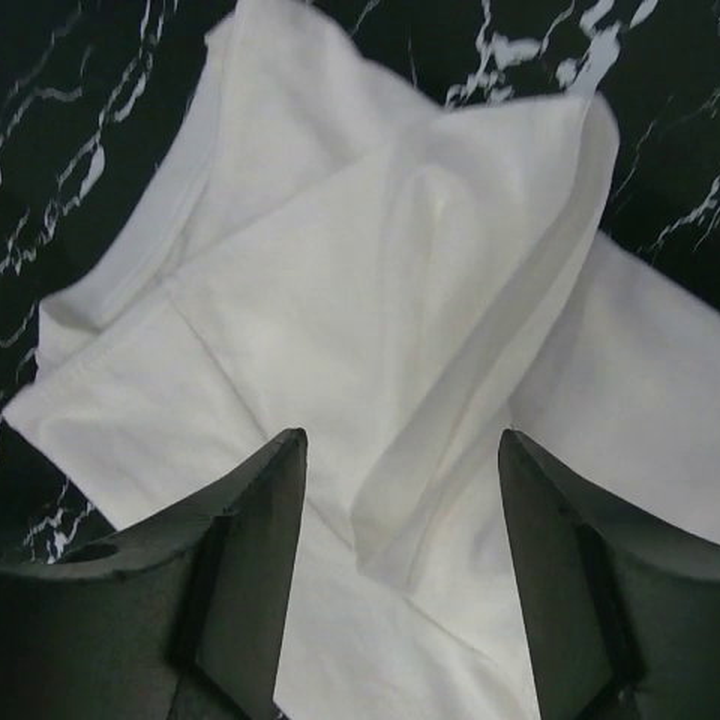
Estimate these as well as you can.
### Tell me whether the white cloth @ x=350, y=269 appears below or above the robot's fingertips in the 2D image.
above

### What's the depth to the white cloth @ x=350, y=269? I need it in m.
roughly 0.236 meters

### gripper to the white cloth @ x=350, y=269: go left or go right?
left

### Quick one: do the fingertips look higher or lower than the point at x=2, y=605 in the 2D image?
higher

